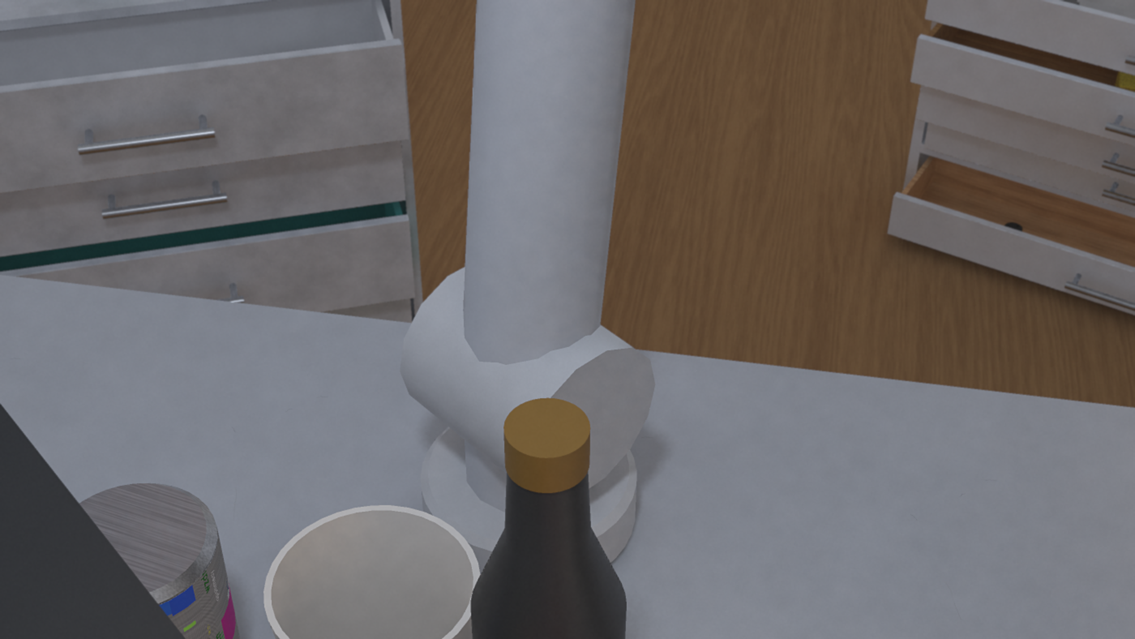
1. Depth check: which is nearer the camera, the surface at (357, 583) or the surface at (1015, 363)?
surface at (357, 583)
2. In terms of distance from the camera, does the surface at (456, 444) exceed the surface at (839, 228)? Return a boolean.
false
3. Is the surface at (622, 408) less than 100 cm away from where the picture was taken? Return a boolean.
true
4. The surface at (179, 508) closer than the surface at (408, 499)? Return a boolean.
true
